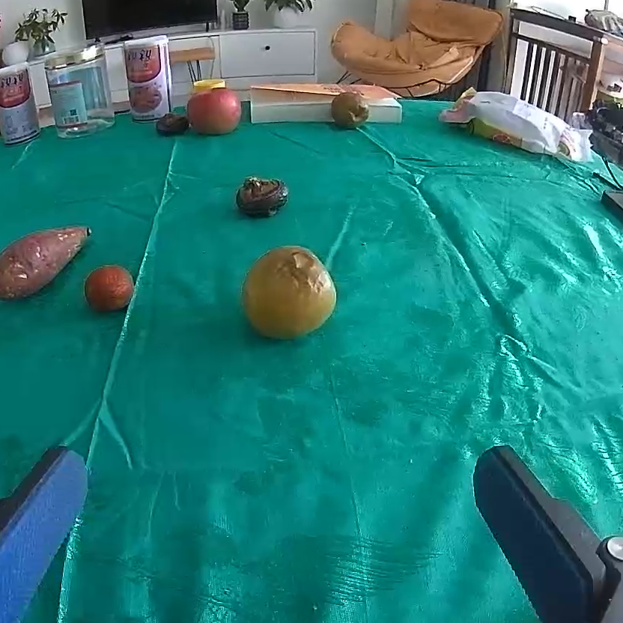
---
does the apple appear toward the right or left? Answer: left
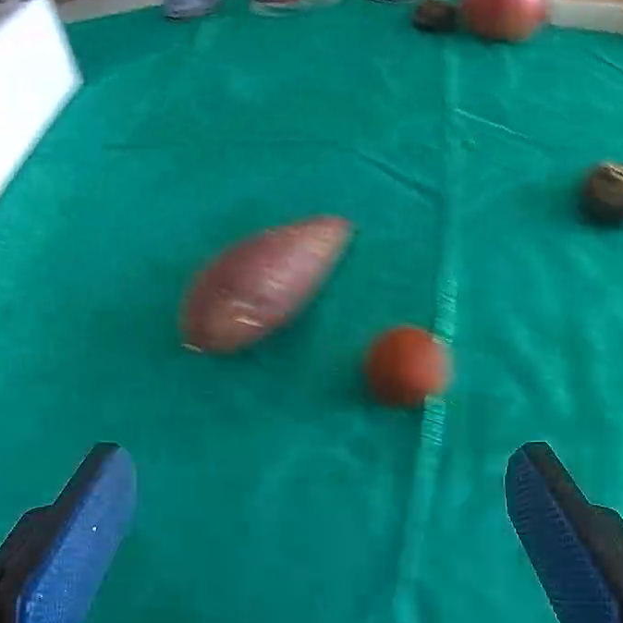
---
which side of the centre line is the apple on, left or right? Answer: right
